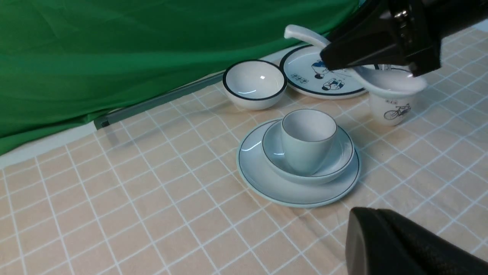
Need depth of the bowl near (254, 81) from the camera.
a: 0.63 metres
b: 0.41 metres
a
To grasp the bowl near (254, 81), what opening width is needed?
a: 0.24 metres
b: 0.11 metres
b
